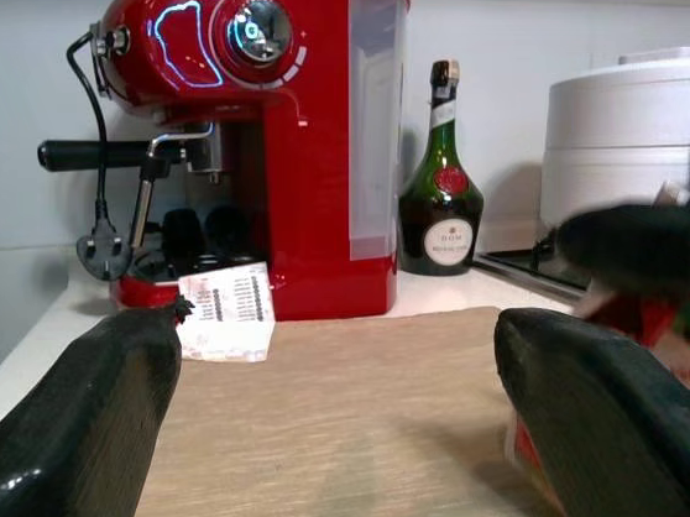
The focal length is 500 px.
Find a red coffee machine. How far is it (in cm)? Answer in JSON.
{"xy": [265, 76], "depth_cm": 37.8}
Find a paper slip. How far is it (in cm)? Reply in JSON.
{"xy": [229, 325], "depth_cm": 39.2}
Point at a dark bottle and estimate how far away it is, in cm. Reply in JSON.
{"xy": [440, 205], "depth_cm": 55.6}
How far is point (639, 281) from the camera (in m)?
0.15
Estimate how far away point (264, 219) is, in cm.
42.6
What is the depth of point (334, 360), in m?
0.34
